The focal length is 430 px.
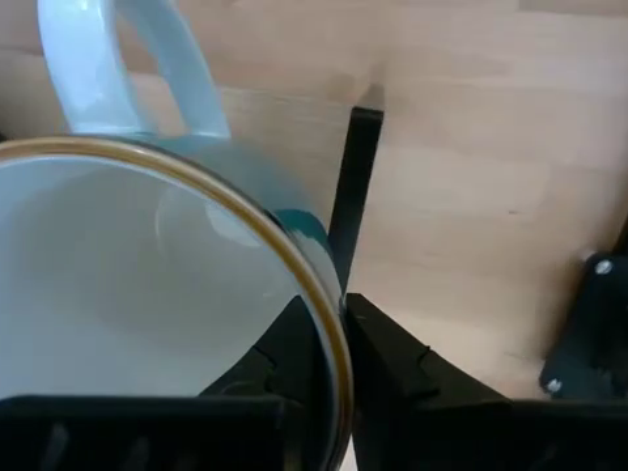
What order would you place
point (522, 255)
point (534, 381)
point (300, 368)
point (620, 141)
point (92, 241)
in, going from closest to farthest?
point (300, 368) → point (92, 241) → point (620, 141) → point (522, 255) → point (534, 381)

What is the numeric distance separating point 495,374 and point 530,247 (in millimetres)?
121

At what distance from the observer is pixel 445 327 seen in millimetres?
370

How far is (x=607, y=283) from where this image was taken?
0.313 meters

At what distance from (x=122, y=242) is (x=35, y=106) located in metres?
0.327

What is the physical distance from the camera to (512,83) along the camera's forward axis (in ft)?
0.974

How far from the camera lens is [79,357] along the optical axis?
12.0 centimetres

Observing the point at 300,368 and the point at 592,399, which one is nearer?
the point at 300,368

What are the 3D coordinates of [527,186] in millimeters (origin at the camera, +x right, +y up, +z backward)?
(156, 36, -319)

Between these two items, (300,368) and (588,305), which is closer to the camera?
(300,368)

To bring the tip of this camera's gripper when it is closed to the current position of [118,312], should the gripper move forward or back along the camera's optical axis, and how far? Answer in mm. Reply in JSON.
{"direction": "forward", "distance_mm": 19}

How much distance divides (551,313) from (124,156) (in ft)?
1.191

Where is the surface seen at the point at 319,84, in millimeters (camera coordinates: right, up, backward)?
(4, 113, -318)

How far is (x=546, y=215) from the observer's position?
12.75 inches

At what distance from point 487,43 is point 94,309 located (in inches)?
11.40

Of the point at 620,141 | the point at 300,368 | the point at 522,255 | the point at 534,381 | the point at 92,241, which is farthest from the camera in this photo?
the point at 534,381

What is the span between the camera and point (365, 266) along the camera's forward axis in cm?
36.3

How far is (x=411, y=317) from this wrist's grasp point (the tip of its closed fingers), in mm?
279

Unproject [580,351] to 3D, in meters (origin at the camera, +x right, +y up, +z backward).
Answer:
(0.205, -0.090, -0.337)

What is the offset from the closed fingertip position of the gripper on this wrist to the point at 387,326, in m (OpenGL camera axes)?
(0.011, 0.002, 0.025)

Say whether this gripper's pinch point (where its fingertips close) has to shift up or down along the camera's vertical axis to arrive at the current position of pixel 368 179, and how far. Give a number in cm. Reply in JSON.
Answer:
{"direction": "up", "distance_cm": 4.0}

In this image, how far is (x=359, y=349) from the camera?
8.0 cm

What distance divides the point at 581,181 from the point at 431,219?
4.15 inches

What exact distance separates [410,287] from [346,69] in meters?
0.182

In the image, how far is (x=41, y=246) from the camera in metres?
0.112

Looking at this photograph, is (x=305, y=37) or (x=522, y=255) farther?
(x=522, y=255)

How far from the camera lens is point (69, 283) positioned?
120mm
